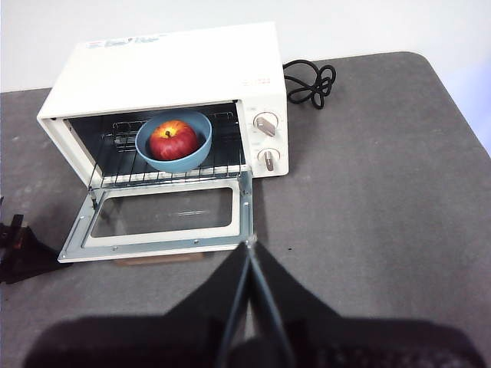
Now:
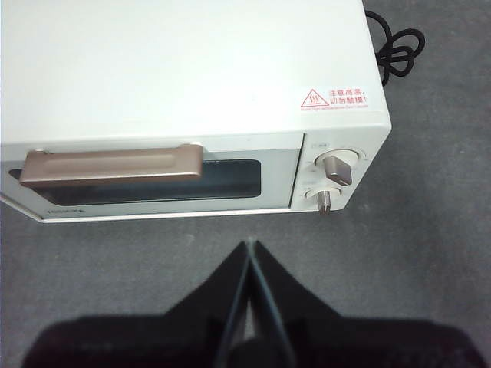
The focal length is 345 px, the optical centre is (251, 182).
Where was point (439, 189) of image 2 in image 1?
[359, 165]
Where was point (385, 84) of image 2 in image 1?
[323, 106]
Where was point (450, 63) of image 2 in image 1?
[371, 92]
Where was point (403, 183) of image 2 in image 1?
[334, 162]
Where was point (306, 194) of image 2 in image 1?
[258, 156]
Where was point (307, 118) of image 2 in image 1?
[241, 91]
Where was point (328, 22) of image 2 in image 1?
[257, 52]
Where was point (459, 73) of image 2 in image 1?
[377, 97]
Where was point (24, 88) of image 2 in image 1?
[94, 88]
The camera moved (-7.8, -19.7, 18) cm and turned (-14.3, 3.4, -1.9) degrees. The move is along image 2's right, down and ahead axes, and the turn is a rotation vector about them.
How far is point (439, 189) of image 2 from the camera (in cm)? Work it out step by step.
In image 1: (359, 165)
Lens distortion: small
With the camera's turn undone = (359, 165) rotated by (14.3, -3.4, 1.9) degrees = (343, 80)
Disparity in y = 80 − 189 = -109 px
Pixels from centre = 80 − 182 = -102 px
Depth = (focal length × move down − pixels from centre × move ahead) ÷ disparity = (345 × (-19.7) − (-102) × 18) ÷ (-109) = (-6796.5 − (-1836)) ÷ (-109) = -4960.5 ÷ (-109) = 45.5 cm
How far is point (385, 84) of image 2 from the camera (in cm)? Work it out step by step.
In image 1: (323, 106)
Lens distortion: small
With the camera's turn undone = (323, 106) rotated by (14.3, -3.4, 1.9) degrees = (312, 12)
Disparity in x = 312 − 385 = -73 px
Pixels from centre = 312 − 251 = 61 px
Depth = (focal length × move right − pixels from centre × move ahead) ÷ disparity = (345 × (-7.8) − 61 × 18) ÷ (-73) = (-2691 − 1098) ÷ (-73) = -3789 ÷ (-73) = 51.9 cm
